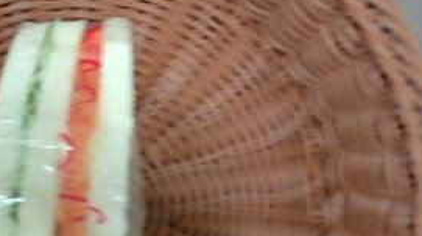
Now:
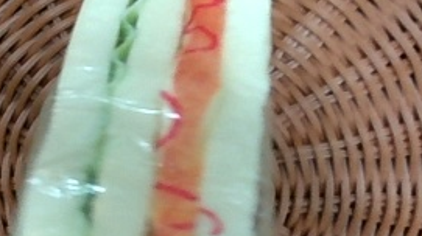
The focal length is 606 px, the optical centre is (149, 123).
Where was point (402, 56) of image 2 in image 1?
[238, 93]
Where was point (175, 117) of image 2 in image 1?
[69, 149]
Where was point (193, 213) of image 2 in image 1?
[85, 210]
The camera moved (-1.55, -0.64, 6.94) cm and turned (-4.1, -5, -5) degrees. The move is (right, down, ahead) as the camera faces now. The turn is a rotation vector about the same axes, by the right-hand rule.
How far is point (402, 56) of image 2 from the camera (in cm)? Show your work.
Same point in image 1: (238, 93)
Lens distortion: small
Corrected for the turn = (238, 93) rotated by (4.1, 5, 5) degrees = (298, 59)
Disparity in x = 298 − 402 = -104 px
Pixels from centre = 298 − 149 = 149 px
Depth = (focal length × move right − pixels from centre × move ahead) ÷ disparity = (606 × (-1.55) − 149 × 6.94) ÷ (-104) = (-939.3 − 1034.06) ÷ (-104) = -1973.36 ÷ (-104) = 19.0 cm
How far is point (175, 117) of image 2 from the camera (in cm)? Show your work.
Same point in image 1: (69, 149)
Lens distortion: small
Corrected for the turn = (69, 149) rotated by (4.1, 5, 5) degrees = (122, 101)
Disparity in x = 122 − 175 = -53 px
Pixels from centre = 122 − 149 = -27 px
Depth = (focal length × move right − pixels from centre × move ahead) ÷ disparity = (606 × (-1.55) − (-27) × 6.94) ÷ (-53) = (-939.3 − (-187.38)) ÷ (-53) = -751.92 ÷ (-53) = 14.2 cm
